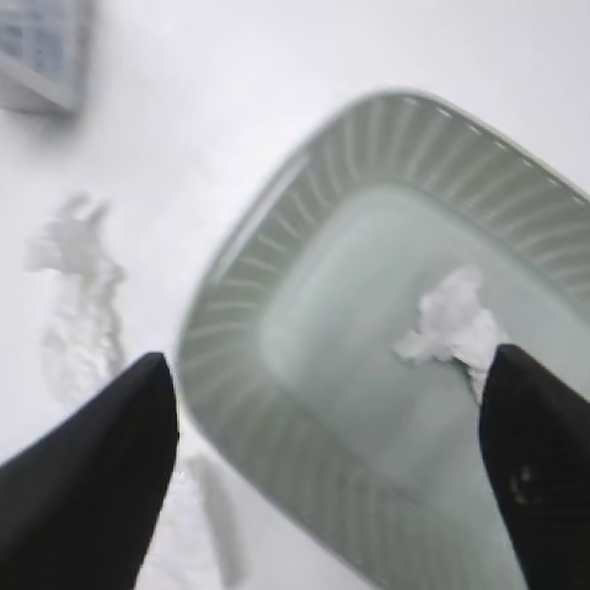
the basket at (251,392) lateral offset	3.5 cm to the left
measured depth of the basket at (251,392)	27.4 cm
